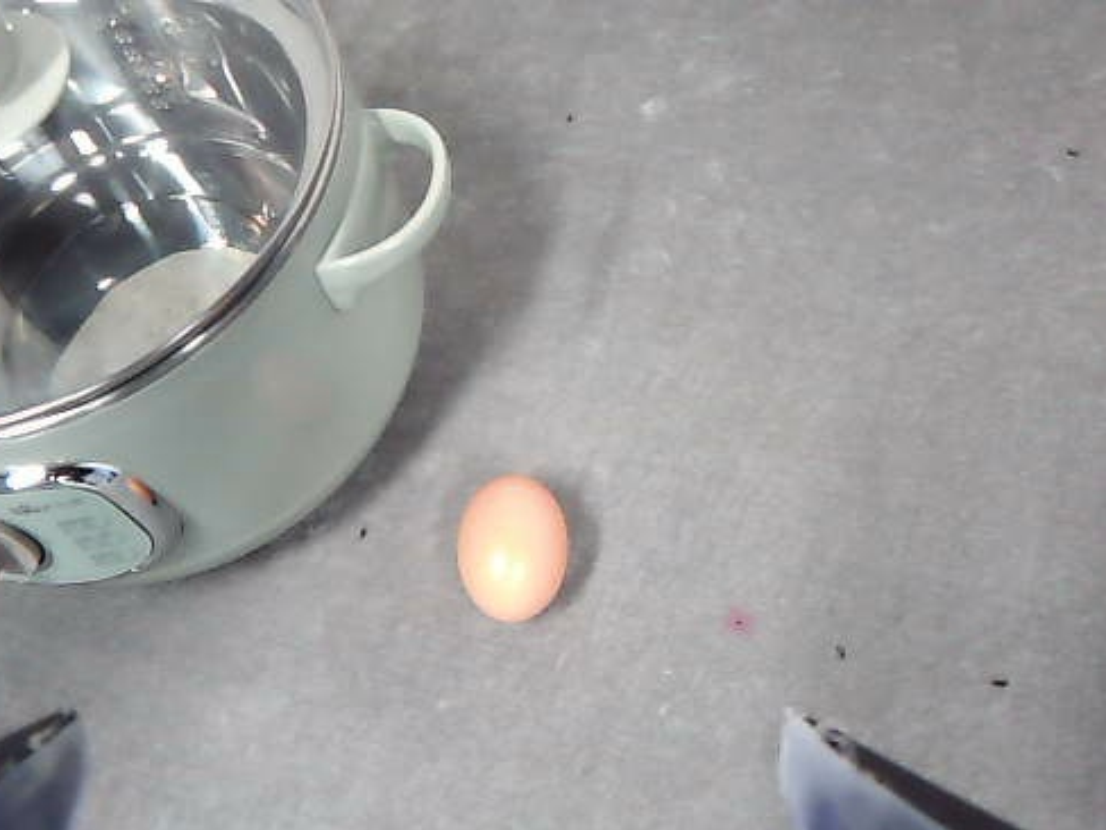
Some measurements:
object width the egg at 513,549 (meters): 0.041
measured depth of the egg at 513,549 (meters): 0.375
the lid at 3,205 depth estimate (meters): 0.436
